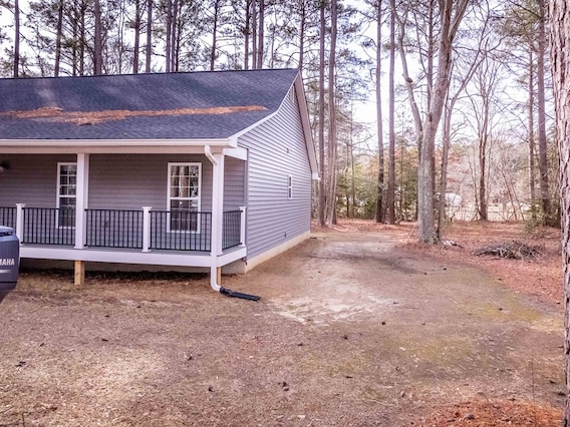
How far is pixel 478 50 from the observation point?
14.0 metres

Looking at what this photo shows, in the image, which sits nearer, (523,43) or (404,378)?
(404,378)

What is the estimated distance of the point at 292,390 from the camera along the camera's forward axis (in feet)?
12.1

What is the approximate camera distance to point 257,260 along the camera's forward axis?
10.3 m

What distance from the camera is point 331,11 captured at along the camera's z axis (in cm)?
2094

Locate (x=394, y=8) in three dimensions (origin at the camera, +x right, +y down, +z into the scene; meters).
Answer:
(3.53, -6.58, 13.47)

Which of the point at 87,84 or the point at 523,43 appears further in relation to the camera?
the point at 523,43

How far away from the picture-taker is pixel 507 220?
24.9 meters

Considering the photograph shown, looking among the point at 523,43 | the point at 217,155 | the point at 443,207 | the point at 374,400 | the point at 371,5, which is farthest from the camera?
the point at 371,5

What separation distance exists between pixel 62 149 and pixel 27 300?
2886mm

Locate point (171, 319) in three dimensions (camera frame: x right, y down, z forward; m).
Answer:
(-1.59, 1.48, 5.92)

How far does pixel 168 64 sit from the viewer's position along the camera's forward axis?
73.7 feet

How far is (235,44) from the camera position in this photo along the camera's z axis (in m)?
22.9

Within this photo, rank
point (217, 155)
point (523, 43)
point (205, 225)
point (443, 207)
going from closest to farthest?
point (217, 155)
point (205, 225)
point (443, 207)
point (523, 43)

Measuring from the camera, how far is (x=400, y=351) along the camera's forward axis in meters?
4.71

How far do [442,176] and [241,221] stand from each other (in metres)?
8.41

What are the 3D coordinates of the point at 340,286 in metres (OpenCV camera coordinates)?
(1.09, 1.42, 8.21)

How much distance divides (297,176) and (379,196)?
10.2m

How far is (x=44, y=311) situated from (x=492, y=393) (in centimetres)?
589

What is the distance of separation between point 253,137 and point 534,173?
716 inches

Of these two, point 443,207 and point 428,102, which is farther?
point 428,102

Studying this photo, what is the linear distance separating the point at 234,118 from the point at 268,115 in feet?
2.64

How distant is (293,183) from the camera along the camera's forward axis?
14412 millimetres
